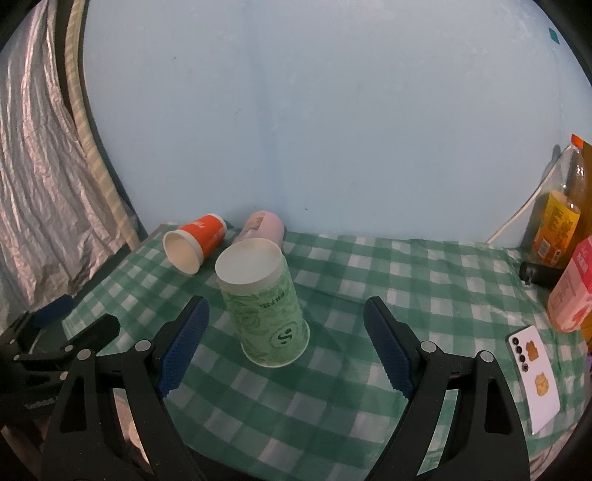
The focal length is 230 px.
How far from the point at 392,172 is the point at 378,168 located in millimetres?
24

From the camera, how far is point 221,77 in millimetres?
305

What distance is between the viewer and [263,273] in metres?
0.17

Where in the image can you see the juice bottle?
(560, 218)

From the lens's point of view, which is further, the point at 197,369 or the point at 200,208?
the point at 200,208

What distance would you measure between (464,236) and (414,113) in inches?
9.47

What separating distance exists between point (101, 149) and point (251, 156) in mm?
527

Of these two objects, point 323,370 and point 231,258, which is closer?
point 231,258

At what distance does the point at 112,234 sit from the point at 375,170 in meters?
0.71

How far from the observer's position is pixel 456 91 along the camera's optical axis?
0.21m

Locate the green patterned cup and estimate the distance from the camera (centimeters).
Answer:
(264, 307), 18.0 centimeters

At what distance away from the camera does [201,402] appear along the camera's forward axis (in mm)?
197

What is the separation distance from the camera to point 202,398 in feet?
0.66

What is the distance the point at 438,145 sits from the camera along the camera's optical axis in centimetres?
26.9

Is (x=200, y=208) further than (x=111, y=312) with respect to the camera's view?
Yes

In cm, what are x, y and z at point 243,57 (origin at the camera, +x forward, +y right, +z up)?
(27.5, -7.0, 29.5)

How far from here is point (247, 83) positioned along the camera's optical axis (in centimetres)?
30.3

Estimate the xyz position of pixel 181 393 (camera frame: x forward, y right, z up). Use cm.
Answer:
(20.6, -12.5, -17.9)

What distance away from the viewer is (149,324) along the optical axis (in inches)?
11.55
